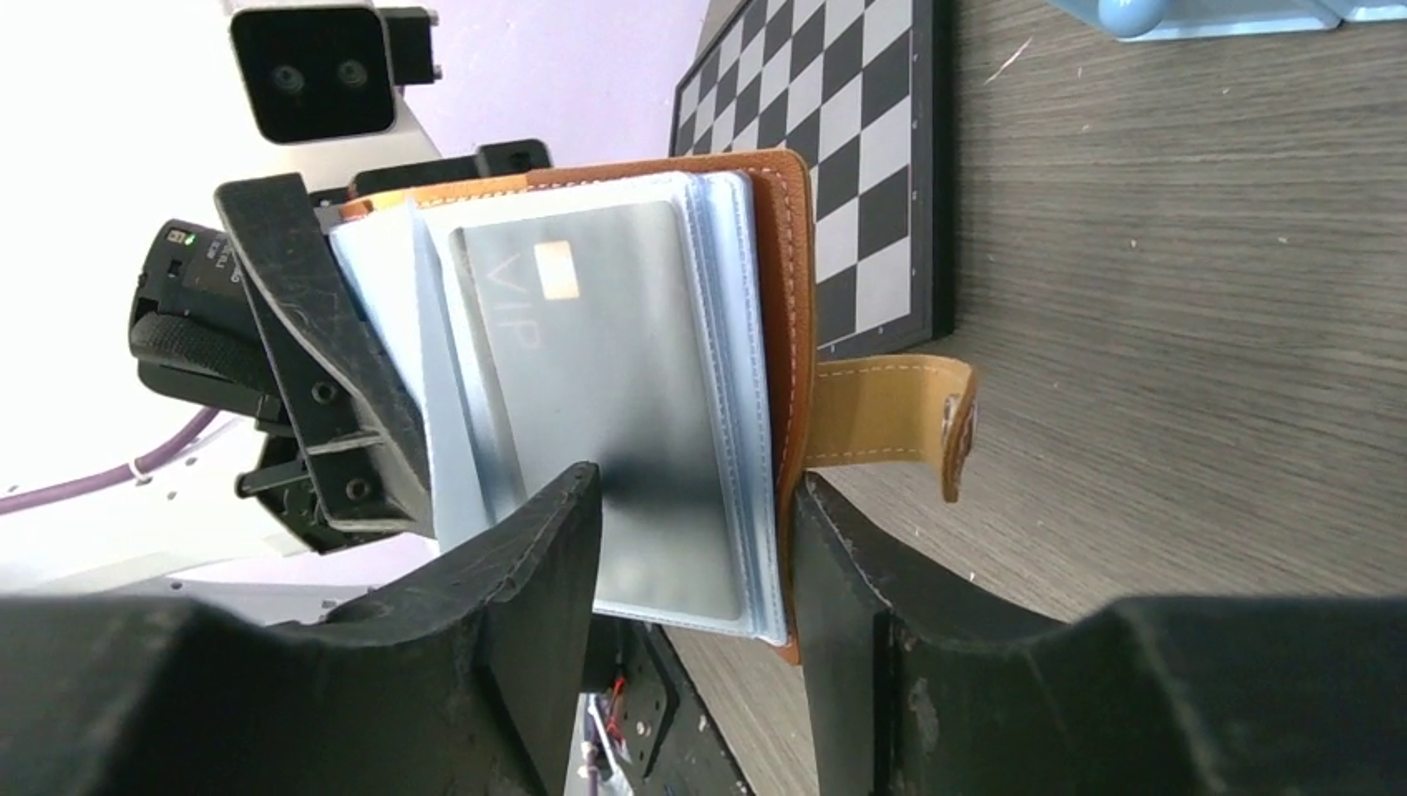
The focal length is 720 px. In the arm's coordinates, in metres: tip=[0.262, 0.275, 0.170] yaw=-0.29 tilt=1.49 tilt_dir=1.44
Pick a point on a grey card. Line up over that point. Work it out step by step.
Grey card: pixel (606, 373)
Where the gripper would land: (692, 481)
Error right in the image ≈ 0.013 m (measured parallel to the ground, though from here the point appears left of the landing spot)
Error up in the image ≈ 0.012 m
Image right, in the arm's axes = (cos(yaw), sin(yaw)) = (cos(-0.29), sin(-0.29)) = (0.958, -0.286)
Image up, in the arm's axes = (-sin(yaw), cos(yaw)) = (0.286, 0.958)
Move = error right × image right + error up × image up = 0.013 × (0.958, -0.286) + 0.012 × (0.286, 0.958) = (0.016, 0.008) m
Target = tip + move = (0.262, 0.275) + (0.016, 0.008) = (0.278, 0.283) m
Length of the move = √(0.016² + 0.008²) = 0.018 m
Lined up to begin with (within 0.02 m)? 0.018 < 0.02, so yes
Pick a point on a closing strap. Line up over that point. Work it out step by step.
Closing strap: pixel (888, 407)
Where the gripper would land: (692, 481)
Error right in the image ≈ 0.033 m
Error up in the image ≈ 0.008 m
Image right, in the arm's axes = (cos(yaw), sin(yaw)) = (cos(-0.29), sin(-0.29)) = (0.958, -0.286)
Image up, in the arm's axes = (-sin(yaw), cos(yaw)) = (0.286, 0.958)
Move = error right × image right + error up × image up = 0.033 × (0.958, -0.286) + 0.008 × (0.286, 0.958) = (0.034, -0.002) m
Target = tip + move = (0.262, 0.275) + (0.034, -0.002) = (0.296, 0.273) m
Length of the move = √(0.034² + (-0.002)²) = 0.034 m
Lined up to begin with (within 0.02 m)? 0.034 ≥ 0.02, so no
